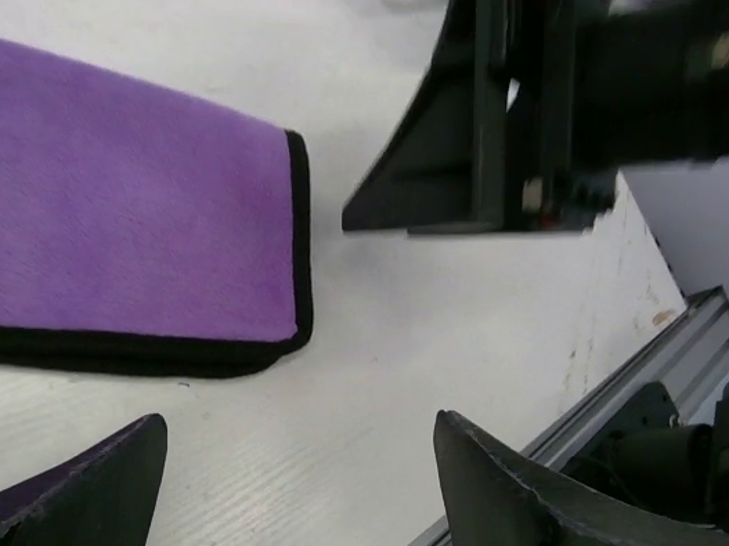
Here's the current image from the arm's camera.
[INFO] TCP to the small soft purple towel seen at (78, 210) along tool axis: 12 cm.
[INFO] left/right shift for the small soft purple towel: Left 11 cm.
